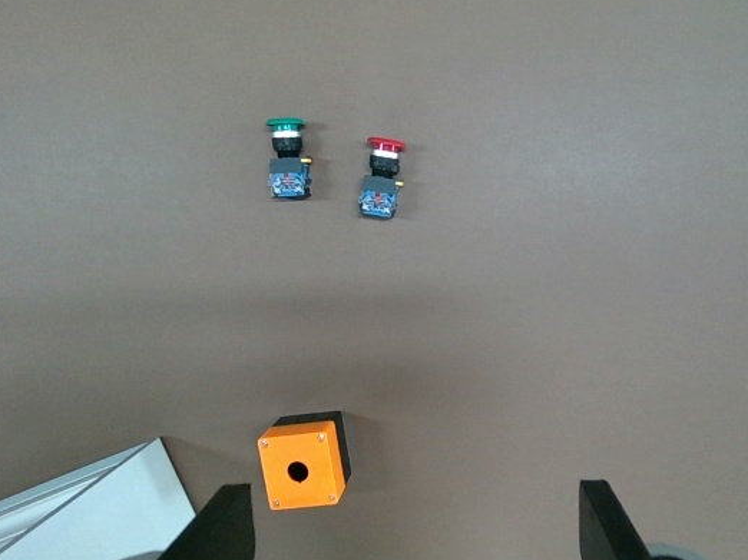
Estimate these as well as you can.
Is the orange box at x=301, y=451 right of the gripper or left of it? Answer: left
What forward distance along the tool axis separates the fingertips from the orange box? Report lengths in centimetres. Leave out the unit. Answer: 38.1
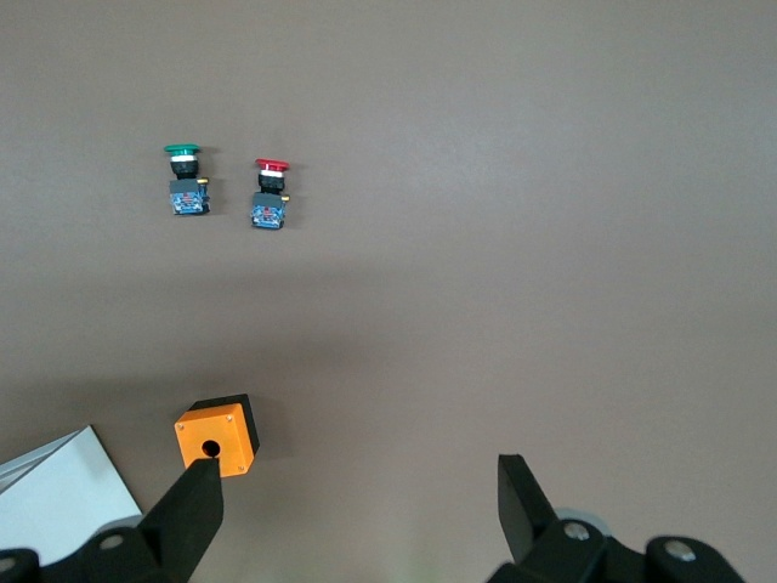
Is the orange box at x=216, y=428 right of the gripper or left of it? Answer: left
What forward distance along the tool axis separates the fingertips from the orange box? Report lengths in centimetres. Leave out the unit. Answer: 37.8
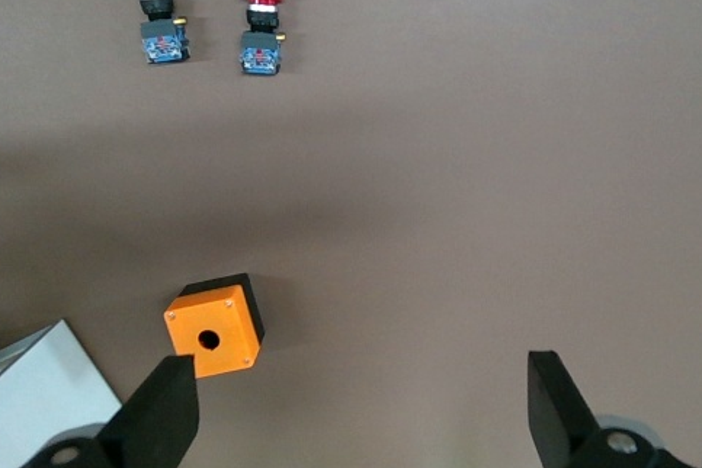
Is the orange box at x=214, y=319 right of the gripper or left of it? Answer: left
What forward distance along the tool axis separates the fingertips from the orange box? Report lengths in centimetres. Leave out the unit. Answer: 38.3
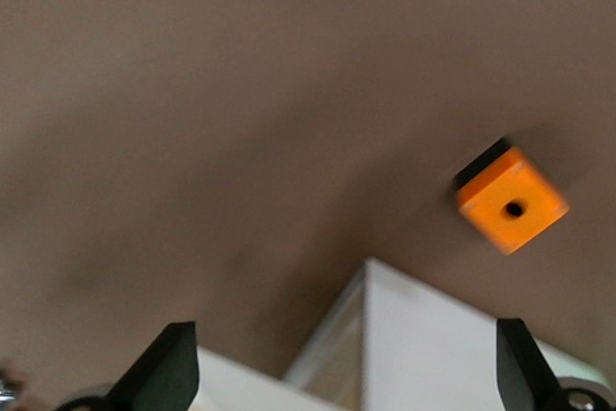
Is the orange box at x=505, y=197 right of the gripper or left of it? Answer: right
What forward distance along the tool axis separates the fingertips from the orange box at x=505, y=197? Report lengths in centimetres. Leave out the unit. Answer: 32.9
